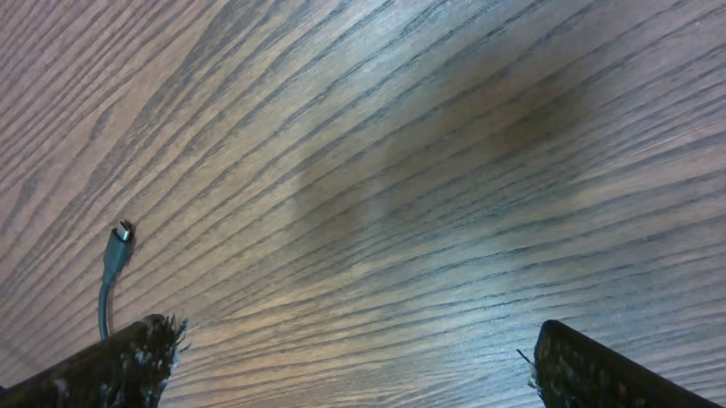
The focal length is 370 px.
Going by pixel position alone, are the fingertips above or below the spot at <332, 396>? The fingertips appear above the spot at <332, 396> in the frame.
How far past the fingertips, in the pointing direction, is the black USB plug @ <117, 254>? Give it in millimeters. In the pointing direction, the distance still to close between the jaws and the black USB plug @ <117, 254> is 99 millimeters.
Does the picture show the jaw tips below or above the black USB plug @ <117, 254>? In the picture, the jaw tips are below the black USB plug @ <117, 254>.
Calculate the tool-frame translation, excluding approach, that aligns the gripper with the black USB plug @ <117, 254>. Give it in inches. The sideways and vertical offset from the gripper's axis to the black USB plug @ <117, 254> is 5.3 inches left and 1.5 inches down.
